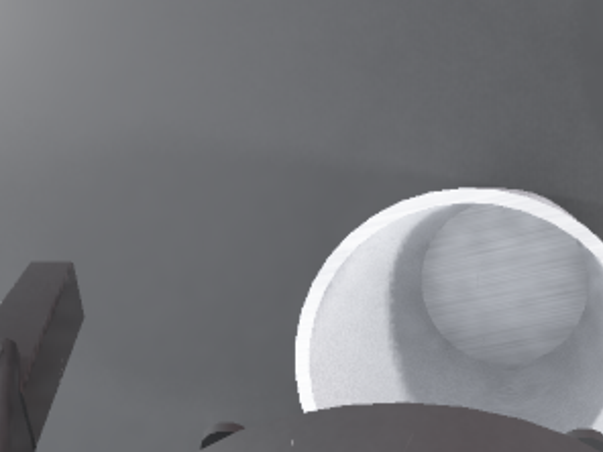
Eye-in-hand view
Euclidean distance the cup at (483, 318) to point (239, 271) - 3.0 in
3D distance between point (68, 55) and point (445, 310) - 5.5 in
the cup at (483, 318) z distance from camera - 13.0 in
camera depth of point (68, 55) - 13.9 in
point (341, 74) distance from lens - 13.1 in
